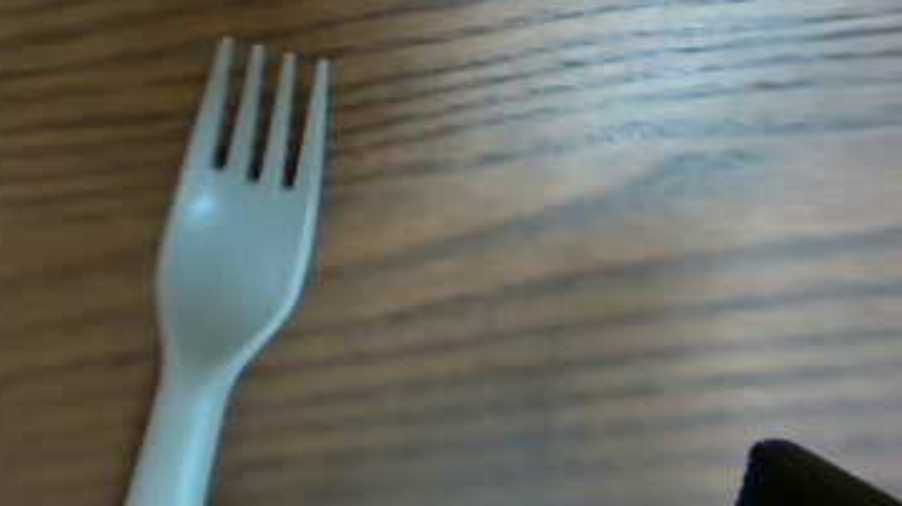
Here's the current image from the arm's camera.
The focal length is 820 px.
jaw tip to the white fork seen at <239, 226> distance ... 60 mm
